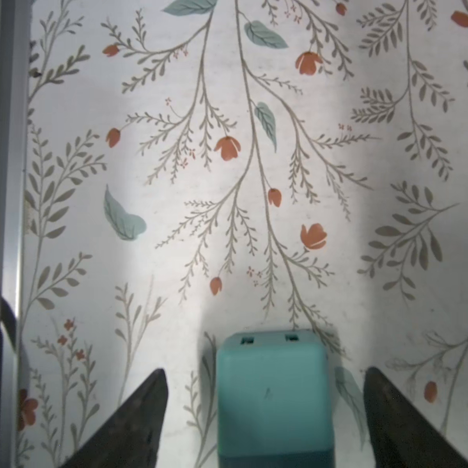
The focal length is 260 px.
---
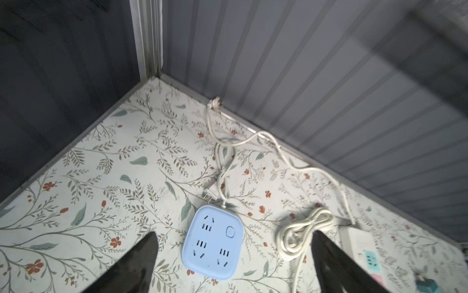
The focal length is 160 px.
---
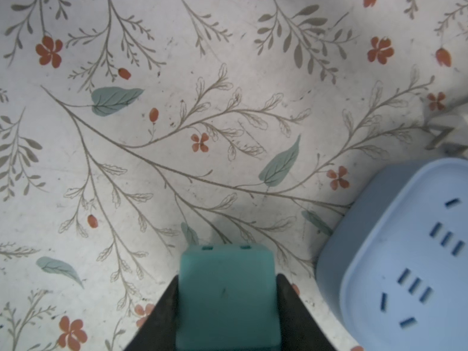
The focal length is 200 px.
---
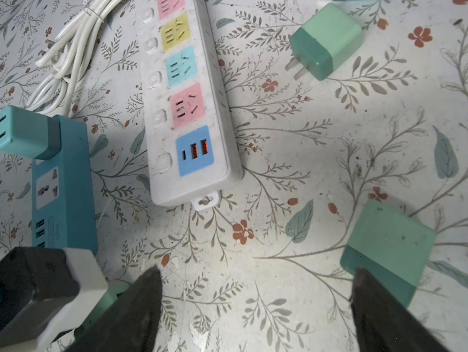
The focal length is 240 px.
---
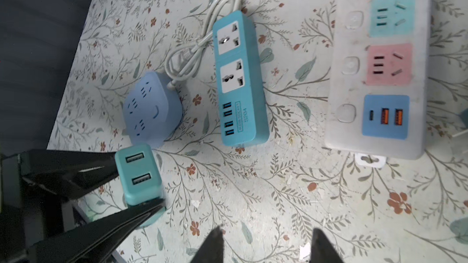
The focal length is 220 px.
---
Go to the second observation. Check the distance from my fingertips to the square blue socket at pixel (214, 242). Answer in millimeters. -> 220 mm
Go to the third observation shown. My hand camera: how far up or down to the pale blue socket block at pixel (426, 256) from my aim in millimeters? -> up 13 mm
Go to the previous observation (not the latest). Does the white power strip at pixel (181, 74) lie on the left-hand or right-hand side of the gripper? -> left
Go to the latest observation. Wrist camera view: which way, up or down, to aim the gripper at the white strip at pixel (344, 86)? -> up
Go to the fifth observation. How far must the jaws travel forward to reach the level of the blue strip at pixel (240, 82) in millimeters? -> 192 mm
